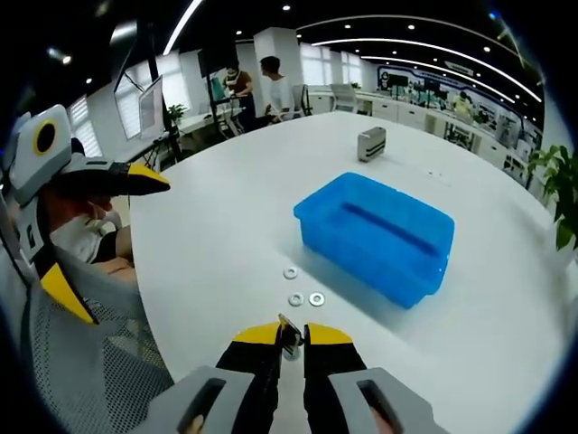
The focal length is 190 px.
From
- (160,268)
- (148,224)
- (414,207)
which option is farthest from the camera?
(148,224)

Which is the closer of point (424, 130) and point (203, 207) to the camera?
point (203, 207)

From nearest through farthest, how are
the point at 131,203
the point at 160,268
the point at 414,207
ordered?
the point at 414,207 → the point at 160,268 → the point at 131,203

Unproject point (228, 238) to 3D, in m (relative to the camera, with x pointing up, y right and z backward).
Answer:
(-0.012, -0.090, -0.261)

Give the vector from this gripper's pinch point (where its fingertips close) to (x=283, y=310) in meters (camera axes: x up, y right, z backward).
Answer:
(-0.019, -0.013, -0.053)

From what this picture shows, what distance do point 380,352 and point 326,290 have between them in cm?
8.6

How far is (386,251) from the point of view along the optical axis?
0.215 meters

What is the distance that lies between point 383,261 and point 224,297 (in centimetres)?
16.6

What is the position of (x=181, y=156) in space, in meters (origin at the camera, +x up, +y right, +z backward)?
(0.347, -0.525, -0.749)

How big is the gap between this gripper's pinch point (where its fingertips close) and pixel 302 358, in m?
0.055

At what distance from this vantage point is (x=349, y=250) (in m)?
0.176

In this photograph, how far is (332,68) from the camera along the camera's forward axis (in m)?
3.721

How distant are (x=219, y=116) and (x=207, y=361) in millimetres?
2201

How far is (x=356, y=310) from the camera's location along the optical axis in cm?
17.0

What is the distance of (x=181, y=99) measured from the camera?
2754mm

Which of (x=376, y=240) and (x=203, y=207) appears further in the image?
(x=203, y=207)

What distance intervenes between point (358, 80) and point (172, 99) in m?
4.999

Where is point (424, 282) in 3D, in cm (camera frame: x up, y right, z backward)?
(-4.3, 10.8, -12.5)

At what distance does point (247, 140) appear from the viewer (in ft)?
2.013

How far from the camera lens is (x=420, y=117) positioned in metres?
1.592

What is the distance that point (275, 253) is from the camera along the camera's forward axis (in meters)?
0.233

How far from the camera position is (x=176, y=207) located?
34.1 cm

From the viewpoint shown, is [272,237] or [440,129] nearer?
[272,237]

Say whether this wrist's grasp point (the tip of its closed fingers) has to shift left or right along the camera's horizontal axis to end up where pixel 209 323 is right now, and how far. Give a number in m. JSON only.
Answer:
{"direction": "left", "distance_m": 0.091}

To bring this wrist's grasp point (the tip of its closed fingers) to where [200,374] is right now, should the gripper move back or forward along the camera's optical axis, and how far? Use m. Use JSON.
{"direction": "back", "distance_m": 0.078}

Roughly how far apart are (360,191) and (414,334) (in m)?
0.199

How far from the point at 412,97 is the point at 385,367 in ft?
18.960
